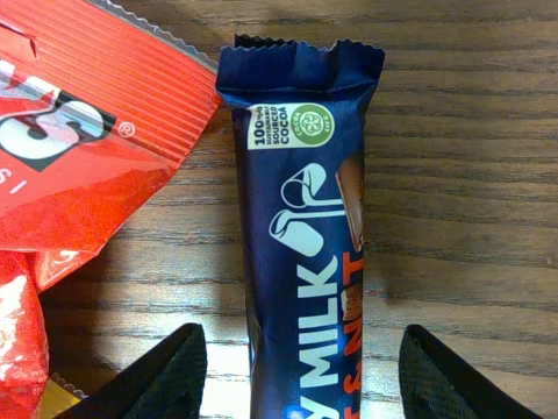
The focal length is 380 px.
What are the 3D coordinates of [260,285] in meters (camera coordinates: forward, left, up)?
(0.087, 0.004, -0.017)

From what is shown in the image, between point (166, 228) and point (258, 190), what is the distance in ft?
0.13

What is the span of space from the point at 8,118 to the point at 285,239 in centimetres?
6.2

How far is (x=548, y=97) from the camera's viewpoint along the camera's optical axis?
0.09 m

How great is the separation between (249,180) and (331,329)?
0.04 meters

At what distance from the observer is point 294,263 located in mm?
84

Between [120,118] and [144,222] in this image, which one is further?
[144,222]

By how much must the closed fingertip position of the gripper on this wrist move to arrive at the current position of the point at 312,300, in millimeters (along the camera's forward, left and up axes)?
(-9, -3, 13)

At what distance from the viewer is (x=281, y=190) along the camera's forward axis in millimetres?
82

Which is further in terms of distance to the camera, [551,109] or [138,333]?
[138,333]

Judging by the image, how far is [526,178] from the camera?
9.8cm

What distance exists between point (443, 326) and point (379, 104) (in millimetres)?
65

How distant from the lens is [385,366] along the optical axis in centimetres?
10.9

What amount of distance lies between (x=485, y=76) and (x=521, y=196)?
33 millimetres

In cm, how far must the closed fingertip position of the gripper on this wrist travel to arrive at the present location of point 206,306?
3.1

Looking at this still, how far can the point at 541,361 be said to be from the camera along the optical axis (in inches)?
4.09

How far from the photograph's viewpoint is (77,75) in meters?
0.09

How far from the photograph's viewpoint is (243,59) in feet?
0.26

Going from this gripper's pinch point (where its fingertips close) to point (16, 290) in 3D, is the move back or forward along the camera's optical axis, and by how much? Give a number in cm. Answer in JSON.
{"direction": "back", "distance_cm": 1.9}

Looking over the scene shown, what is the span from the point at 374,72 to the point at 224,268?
0.07 meters

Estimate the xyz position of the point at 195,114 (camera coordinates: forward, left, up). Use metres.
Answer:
(0.084, 0.018, 0.021)

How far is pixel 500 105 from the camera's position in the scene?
3.77 inches

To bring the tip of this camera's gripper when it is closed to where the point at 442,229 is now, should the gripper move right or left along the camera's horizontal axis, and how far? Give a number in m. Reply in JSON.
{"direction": "right", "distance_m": 0.041}

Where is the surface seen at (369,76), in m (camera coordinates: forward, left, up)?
(0.082, -0.020, 0.029)
